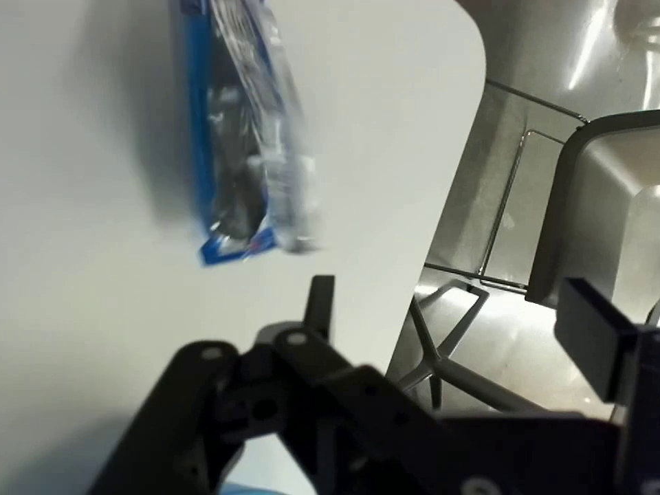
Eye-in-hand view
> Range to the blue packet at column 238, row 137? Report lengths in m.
I'd say 0.243 metres.
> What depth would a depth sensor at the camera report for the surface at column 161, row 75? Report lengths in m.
0.233 metres from the camera.
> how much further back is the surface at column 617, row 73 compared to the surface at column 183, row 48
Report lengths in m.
by 2.006 metres
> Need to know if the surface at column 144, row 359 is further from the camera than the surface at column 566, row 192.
Nope
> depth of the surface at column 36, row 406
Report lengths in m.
About 0.240 metres.
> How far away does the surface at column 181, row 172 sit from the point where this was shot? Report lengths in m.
It's about 0.251 metres away.
